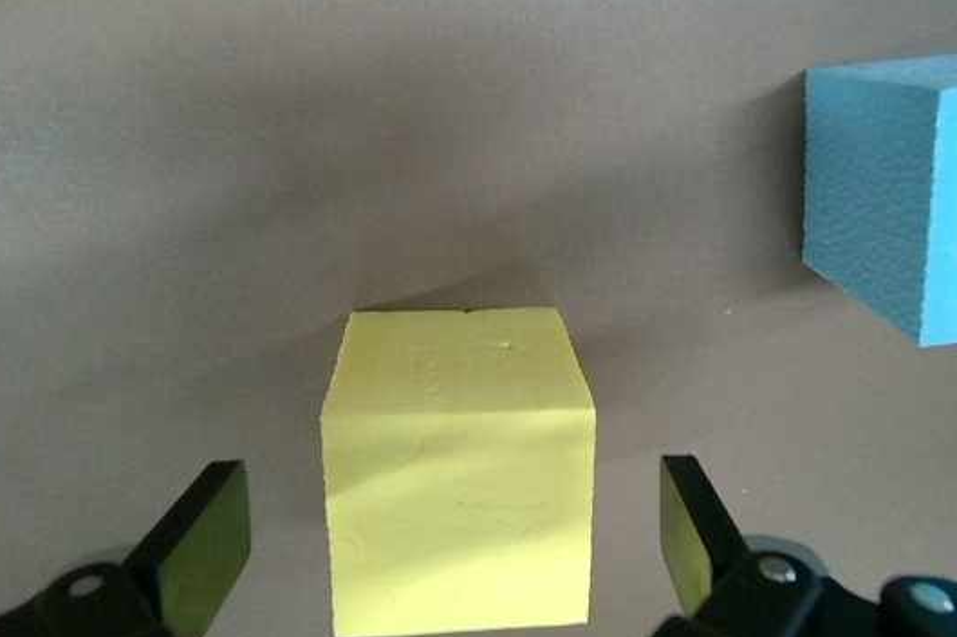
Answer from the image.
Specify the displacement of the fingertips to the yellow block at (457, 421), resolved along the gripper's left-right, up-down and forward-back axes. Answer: 0.1 centimeters right; 1.6 centimeters up; 0.9 centimeters back.
